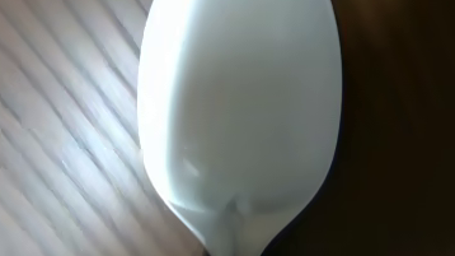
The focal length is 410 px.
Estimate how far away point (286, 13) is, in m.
0.074
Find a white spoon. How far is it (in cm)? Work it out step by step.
Position in the image: (240, 77)
Opposite edges: (140, 133), (337, 133)
Span in the image = 337 - 140 = 197 px
Actual span: about 4.0 cm
Depth = focal length * actual span / span in the image = 410 * 4.0 / 197 = 8.3 cm
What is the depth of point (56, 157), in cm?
9.1
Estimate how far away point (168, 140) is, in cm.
8.5
